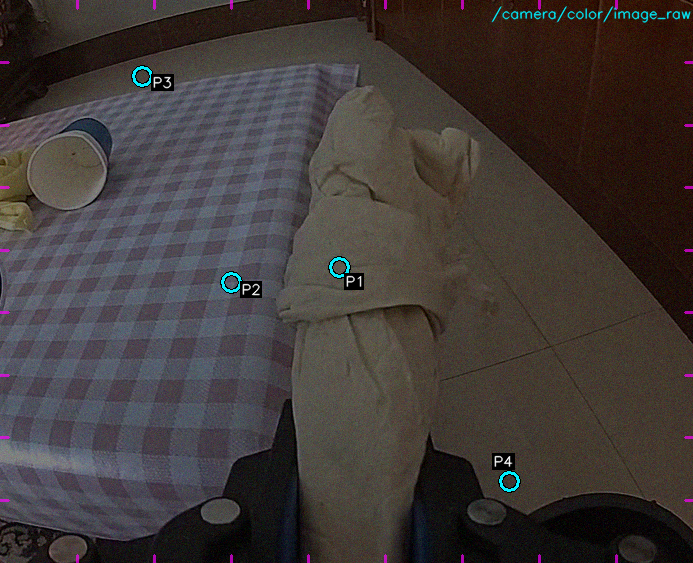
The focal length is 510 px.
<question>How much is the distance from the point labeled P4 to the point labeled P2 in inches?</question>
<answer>Roughly 21.1 inches.</answer>
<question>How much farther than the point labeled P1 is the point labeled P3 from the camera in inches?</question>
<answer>Just about 80.4 inches.</answer>
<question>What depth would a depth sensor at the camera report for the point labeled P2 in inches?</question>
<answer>Somewhere near 11.8 inches.</answer>
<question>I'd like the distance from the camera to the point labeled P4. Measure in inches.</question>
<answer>That's 25.3 inches.</answer>
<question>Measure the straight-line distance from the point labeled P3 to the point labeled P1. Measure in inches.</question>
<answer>Around 97.4 inches, point to point.</answer>
